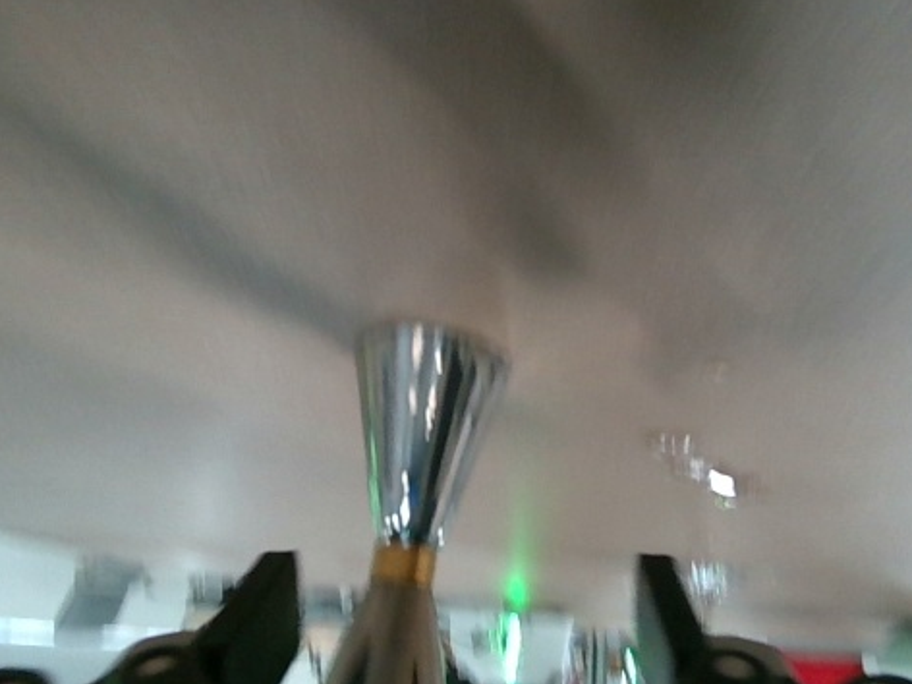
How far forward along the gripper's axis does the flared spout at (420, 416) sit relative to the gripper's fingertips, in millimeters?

Estimated 17 millimeters.

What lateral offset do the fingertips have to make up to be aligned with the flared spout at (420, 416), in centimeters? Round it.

Approximately 1 centimeter left.

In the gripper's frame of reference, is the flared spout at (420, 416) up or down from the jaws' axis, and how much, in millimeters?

Go 40 millimeters up.

